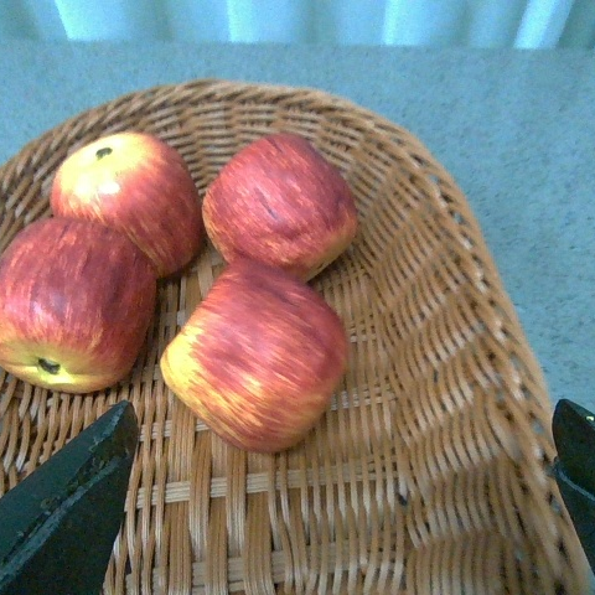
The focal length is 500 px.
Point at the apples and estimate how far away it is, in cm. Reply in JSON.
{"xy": [259, 355], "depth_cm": 17.2}
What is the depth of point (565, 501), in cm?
9.4
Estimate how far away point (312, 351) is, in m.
0.18
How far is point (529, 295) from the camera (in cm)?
27.2
